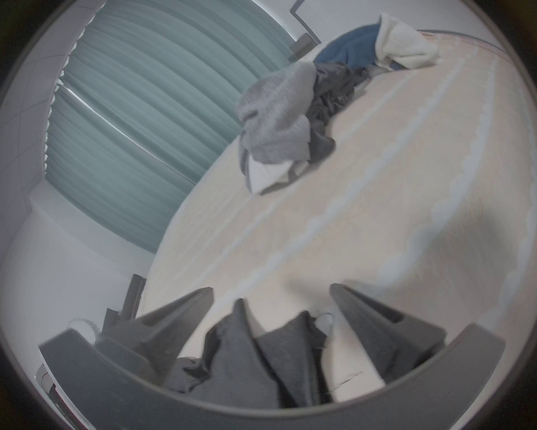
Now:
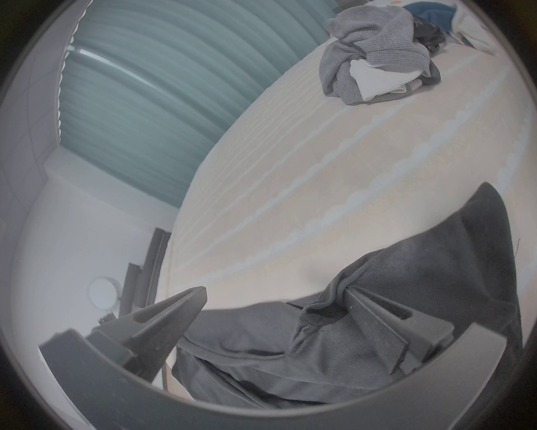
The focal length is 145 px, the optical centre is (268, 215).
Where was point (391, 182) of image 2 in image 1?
[246, 287]
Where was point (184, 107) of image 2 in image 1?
[158, 159]
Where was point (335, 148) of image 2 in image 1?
[229, 243]
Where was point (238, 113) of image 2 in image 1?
[207, 165]
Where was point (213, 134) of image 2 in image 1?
[184, 185]
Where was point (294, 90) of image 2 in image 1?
[237, 157]
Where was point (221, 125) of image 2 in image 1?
[192, 177]
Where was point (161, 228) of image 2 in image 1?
[138, 275]
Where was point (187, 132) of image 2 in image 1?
[161, 183]
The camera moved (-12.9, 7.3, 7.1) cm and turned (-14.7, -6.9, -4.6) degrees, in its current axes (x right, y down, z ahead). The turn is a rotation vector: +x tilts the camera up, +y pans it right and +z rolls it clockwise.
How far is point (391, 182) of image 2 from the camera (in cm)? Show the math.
In image 1: (246, 287)
Lens distortion: too large to triangulate
Depth ≈ 11.2 cm
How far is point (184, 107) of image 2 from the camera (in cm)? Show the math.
In image 1: (158, 159)
Lens distortion: too large to triangulate
Depth ≈ 107.0 cm
